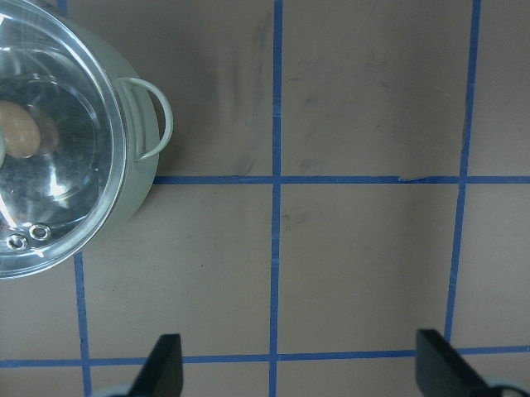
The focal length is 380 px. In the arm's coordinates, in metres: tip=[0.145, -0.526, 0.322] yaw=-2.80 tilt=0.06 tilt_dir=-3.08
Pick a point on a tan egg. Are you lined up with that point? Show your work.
Tan egg: pixel (17, 123)
Going straight down, the gripper lands at: (263, 218)
Offset right in the image: about -0.236 m
Offset up in the image: about 0.113 m
Image right, in the arm's axes = (cos(yaw), sin(yaw)) = (cos(-2.80), sin(-2.80)) = (-0.942, -0.335)
Image up, in the arm's axes = (-sin(yaw), cos(yaw)) = (0.335, -0.942)
Move = offset right * image right + offset up * image up = -0.236 * (-0.942, -0.335) + 0.113 * (0.335, -0.942) = (0.260, -0.027) m
Target = tip + move = (0.145, -0.526) + (0.260, -0.027) = (0.405, -0.553) m
Distance to move = sqrt(0.260^2 + (-0.027)^2) = 0.261 m
Lined up (within 0.02 m)? 0.261 >= 0.02, so no
